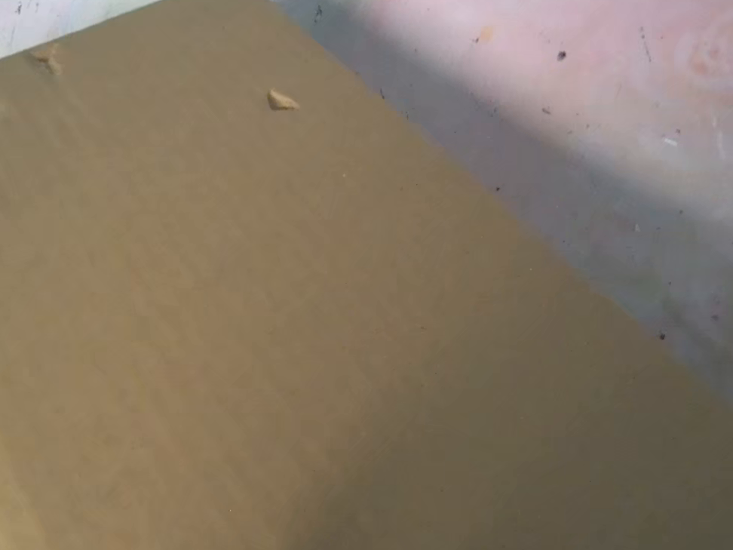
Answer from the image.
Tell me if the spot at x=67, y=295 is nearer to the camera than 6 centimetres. no
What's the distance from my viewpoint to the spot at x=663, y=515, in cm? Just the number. 11.3
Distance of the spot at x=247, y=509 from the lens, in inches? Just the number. 4.1
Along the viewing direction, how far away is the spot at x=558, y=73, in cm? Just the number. 22.5
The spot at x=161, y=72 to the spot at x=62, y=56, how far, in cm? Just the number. 3.8
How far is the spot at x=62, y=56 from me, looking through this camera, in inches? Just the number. 7.3
